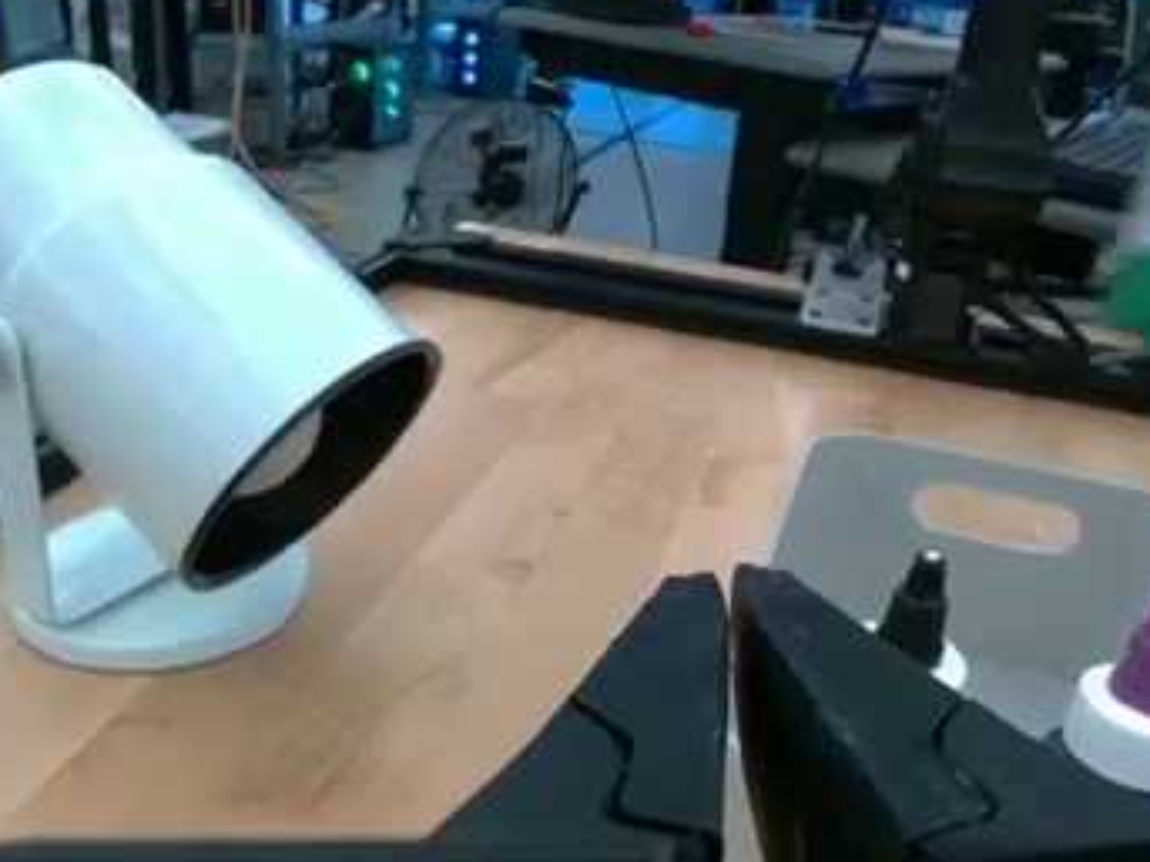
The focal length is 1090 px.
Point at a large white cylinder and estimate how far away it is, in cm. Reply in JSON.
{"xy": [229, 380], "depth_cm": 31.3}
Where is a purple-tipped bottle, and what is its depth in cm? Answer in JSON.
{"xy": [1131, 732], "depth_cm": 23.0}
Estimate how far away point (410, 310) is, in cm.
72.5
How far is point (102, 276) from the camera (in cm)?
31.8
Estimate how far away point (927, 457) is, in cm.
39.5
